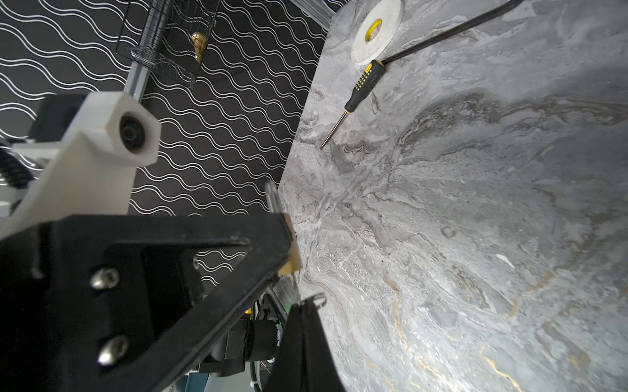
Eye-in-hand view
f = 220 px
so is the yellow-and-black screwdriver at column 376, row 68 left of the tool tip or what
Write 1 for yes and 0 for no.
0

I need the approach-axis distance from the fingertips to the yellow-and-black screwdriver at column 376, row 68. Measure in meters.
0.357m

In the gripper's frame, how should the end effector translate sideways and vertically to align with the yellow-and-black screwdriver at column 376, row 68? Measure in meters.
0.129m to the right, then 0.093m up

